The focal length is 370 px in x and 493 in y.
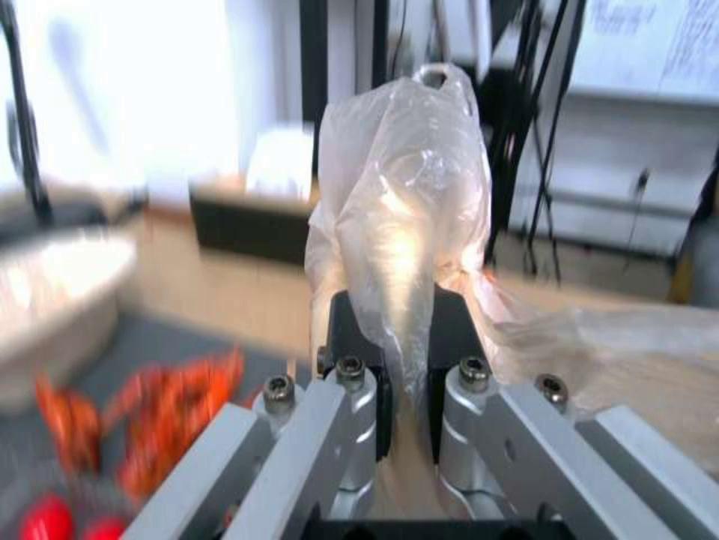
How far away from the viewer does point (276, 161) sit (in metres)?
0.54

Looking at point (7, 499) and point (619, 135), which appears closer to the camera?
point (7, 499)

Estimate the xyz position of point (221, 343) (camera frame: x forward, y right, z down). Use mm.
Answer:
(441, -171, 68)

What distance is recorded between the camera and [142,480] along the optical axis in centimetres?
27.1

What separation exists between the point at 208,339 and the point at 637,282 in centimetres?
233.9

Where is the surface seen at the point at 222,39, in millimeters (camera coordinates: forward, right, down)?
(555, -214, -265)

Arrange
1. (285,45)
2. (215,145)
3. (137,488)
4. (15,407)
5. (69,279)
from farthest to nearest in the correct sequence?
1. (285,45)
2. (215,145)
3. (69,279)
4. (15,407)
5. (137,488)

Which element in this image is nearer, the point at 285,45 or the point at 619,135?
the point at 285,45

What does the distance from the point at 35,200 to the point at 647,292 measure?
8.178 feet

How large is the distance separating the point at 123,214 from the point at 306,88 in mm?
390

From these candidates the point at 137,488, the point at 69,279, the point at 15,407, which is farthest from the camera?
the point at 69,279

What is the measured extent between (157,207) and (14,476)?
0.45 m

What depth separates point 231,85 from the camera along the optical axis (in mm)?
586

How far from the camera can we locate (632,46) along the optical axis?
178.6cm

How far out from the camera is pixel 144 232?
0.66 m

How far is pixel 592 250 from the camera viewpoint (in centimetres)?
226.0

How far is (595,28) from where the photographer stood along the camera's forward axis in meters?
1.83

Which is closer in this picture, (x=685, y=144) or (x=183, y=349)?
(x=183, y=349)

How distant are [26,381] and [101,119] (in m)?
0.48

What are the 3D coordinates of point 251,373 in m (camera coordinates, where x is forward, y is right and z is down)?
(0.402, -0.123, 0.087)

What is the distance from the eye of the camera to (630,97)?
6.154 ft

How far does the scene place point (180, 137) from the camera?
602 mm

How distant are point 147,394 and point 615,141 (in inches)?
96.10
